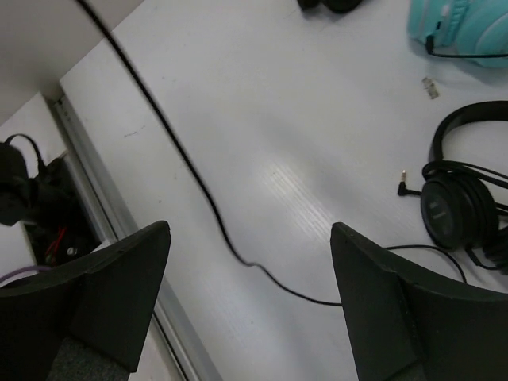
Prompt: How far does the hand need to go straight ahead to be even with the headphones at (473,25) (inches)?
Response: 9.2 inches

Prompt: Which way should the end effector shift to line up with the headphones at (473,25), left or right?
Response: right

